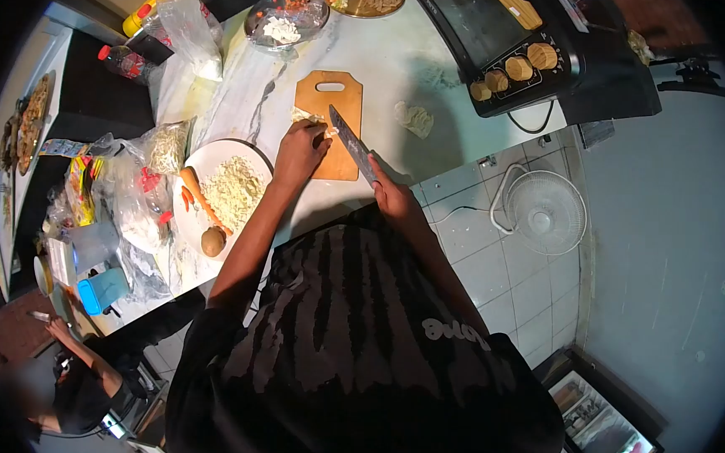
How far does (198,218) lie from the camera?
485 millimetres

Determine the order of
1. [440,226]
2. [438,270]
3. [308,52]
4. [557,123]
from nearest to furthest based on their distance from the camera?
1. [438,270]
2. [308,52]
3. [557,123]
4. [440,226]

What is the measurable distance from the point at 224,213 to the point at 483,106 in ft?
1.960

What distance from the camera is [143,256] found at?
19.55 inches

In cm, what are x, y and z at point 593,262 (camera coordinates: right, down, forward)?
(188.7, 26.4, 144.6)

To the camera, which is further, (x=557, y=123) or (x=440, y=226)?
(x=440, y=226)

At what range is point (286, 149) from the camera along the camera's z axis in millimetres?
403

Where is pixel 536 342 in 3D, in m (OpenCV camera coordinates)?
(1.579, 1.034, 1.758)

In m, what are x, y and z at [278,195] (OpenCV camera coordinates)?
(-0.136, -0.051, 0.400)

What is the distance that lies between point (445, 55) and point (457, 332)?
577 mm

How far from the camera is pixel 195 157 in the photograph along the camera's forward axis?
47.0cm

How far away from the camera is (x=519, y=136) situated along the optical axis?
1.690 ft

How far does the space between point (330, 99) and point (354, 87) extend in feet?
0.189

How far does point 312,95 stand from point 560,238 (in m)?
1.301

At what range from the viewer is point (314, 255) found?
36.6 cm

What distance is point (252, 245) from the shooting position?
0.385 meters

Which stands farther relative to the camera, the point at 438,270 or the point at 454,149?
the point at 454,149

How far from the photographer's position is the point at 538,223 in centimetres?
113.6

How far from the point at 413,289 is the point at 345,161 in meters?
0.295

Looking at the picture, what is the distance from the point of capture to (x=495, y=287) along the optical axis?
1595 mm

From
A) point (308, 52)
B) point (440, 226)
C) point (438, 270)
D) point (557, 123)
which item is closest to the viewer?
point (438, 270)

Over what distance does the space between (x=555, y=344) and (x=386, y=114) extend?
2.608 meters

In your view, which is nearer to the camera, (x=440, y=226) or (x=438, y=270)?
(x=438, y=270)
